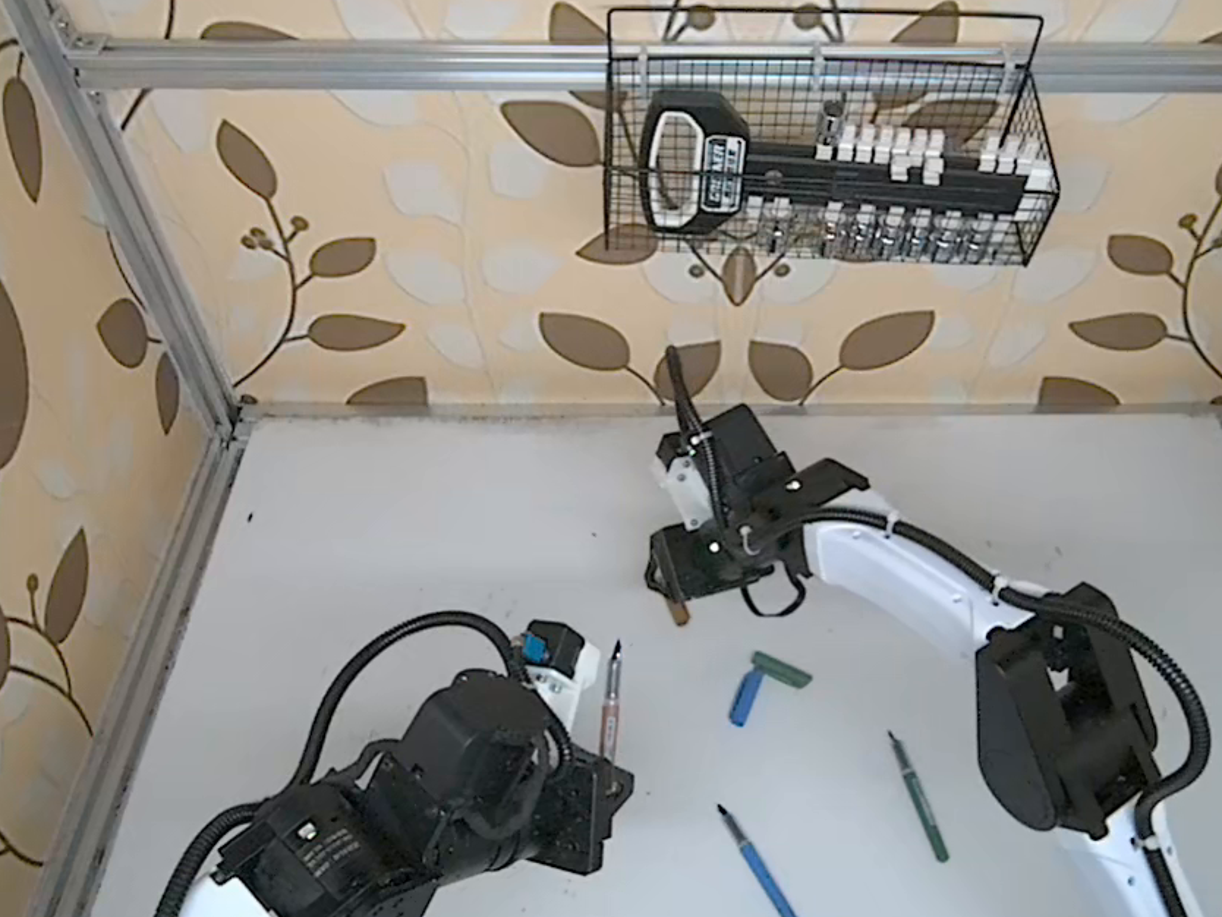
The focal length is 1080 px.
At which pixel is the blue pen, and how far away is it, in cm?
(762, 870), 88.9 cm
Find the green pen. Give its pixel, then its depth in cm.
(942, 853), 89.9 cm
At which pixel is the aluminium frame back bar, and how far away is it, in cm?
(88, 63), 93.0 cm
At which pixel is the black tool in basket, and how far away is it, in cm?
(702, 164), 84.6 cm
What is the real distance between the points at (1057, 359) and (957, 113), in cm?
34.9
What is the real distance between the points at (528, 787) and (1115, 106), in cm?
81.4
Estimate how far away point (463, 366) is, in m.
1.21
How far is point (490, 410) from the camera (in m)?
1.25
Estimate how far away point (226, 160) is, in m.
1.02
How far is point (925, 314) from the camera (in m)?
1.16
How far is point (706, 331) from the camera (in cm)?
118.0
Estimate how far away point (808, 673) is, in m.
1.00
